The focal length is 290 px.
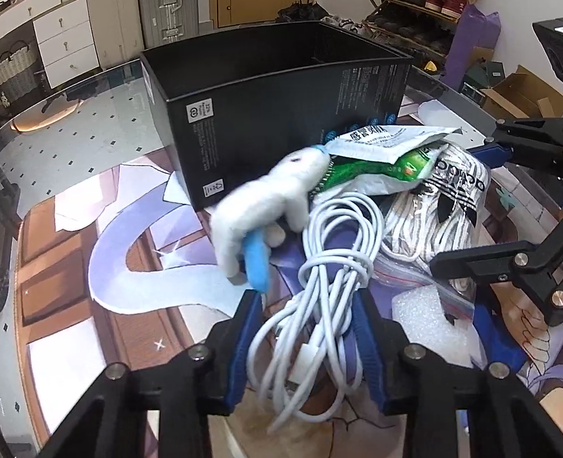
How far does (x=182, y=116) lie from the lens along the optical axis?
119mm

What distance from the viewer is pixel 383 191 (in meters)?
0.151

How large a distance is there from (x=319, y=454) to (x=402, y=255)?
4.10 inches

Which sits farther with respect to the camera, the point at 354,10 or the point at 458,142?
the point at 354,10

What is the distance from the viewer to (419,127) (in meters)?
0.165

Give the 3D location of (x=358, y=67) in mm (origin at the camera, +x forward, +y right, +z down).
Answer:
(150, 45, -98)

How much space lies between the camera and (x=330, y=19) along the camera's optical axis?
1595 mm

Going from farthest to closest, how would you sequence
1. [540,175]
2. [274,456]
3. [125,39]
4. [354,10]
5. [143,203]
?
[354,10] → [125,39] → [540,175] → [143,203] → [274,456]

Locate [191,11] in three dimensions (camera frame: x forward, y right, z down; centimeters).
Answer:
(125.4, -55.6, -123.3)

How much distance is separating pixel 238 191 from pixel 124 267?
3.12 inches

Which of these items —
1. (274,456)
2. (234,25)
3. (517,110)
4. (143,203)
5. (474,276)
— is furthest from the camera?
(234,25)

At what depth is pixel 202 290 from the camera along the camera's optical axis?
13.9cm

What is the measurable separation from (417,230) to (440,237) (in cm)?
1.3

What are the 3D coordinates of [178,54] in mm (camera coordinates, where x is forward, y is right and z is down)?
(186, -85, -135)

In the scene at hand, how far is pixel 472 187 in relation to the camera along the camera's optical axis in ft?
0.481

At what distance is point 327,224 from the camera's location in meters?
0.143

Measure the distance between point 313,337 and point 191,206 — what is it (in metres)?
0.110

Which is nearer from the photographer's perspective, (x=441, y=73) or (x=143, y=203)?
(x=143, y=203)

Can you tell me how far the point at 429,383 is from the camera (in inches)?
2.26

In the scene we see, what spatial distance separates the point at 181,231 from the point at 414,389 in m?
0.141

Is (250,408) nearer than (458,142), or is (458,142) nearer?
(250,408)

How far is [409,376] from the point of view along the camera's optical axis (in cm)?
6.5

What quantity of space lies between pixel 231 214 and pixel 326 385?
0.281ft
